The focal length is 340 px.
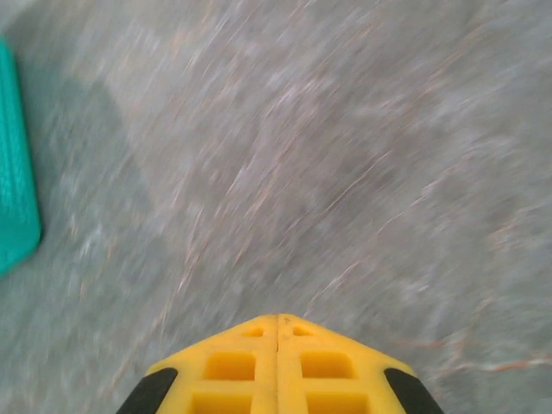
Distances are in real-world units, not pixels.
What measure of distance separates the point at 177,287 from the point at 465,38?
0.753ft

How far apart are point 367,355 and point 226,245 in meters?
0.149

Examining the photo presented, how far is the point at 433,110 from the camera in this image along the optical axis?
0.620 ft

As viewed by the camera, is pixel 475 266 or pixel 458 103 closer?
pixel 475 266

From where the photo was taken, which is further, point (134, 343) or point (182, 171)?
point (182, 171)

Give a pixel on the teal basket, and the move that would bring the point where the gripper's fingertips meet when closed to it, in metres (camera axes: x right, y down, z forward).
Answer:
[12, 172], offset (-0.214, -0.060, 0.174)

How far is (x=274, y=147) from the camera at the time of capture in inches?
8.62

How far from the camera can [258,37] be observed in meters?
0.257

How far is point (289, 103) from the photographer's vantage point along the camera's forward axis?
226 mm

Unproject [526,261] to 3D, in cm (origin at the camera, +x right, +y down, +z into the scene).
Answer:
(11.1, 2.6, 15.0)

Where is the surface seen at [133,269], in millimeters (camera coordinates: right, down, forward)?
(-99, 44, 227)

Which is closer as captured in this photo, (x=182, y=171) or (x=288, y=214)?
(x=288, y=214)

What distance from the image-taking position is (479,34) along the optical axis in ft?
0.636

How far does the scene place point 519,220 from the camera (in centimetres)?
15.6

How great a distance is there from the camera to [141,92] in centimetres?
28.5

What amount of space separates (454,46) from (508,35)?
2.7cm

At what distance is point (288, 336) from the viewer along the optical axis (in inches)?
2.98

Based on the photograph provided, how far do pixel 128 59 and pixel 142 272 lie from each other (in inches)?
8.05
